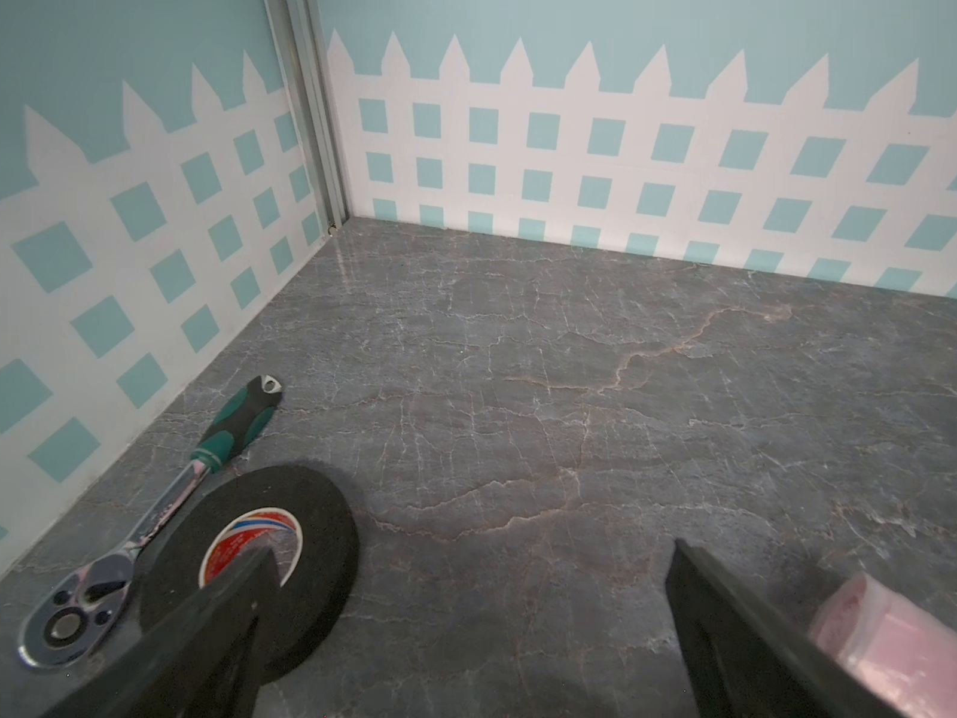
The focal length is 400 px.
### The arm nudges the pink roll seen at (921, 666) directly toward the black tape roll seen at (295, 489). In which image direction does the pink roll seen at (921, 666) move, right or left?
left

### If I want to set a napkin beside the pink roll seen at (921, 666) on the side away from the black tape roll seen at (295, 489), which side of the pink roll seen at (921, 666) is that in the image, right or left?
right

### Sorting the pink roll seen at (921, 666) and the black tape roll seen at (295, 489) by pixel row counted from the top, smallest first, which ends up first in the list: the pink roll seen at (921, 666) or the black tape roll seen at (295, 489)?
the black tape roll

